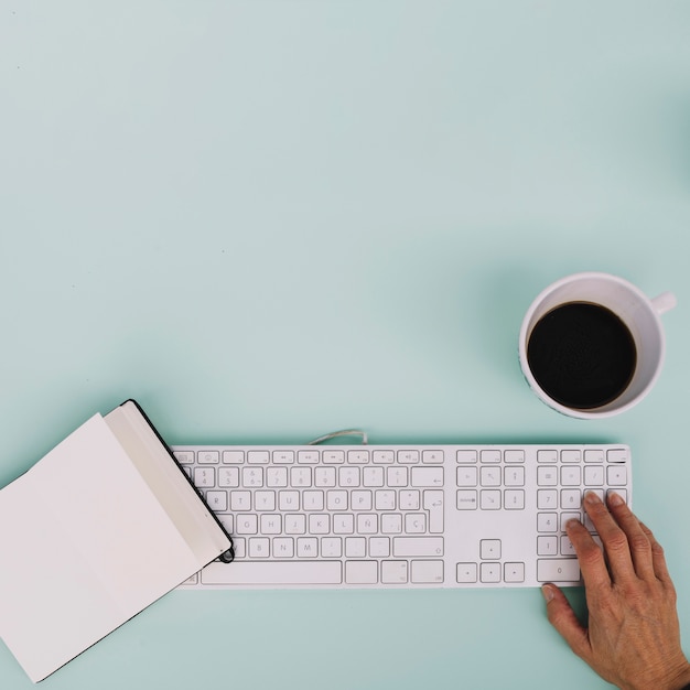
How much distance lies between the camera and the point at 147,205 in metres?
0.72

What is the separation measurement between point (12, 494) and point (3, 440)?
0.30 feet

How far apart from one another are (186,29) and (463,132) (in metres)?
0.35

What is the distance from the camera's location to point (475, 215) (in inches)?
28.2

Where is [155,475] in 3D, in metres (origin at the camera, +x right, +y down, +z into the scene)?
(-0.21, 0.14, 0.67)

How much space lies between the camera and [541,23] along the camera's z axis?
71 cm

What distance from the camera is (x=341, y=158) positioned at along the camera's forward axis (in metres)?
0.72

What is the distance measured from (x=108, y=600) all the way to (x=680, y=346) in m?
0.70

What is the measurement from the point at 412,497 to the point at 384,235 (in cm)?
30

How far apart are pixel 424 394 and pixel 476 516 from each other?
149 millimetres

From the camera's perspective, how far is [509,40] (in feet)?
2.33

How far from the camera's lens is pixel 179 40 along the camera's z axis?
71 cm

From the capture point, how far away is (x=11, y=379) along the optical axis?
73cm

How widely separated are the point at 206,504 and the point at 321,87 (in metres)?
0.49

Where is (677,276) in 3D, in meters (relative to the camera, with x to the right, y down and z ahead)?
(0.39, -0.08, 0.72)

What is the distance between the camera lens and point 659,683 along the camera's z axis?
0.68 m

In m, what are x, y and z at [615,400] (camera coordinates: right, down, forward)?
(0.28, 0.06, 0.64)

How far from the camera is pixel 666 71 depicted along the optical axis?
71 centimetres
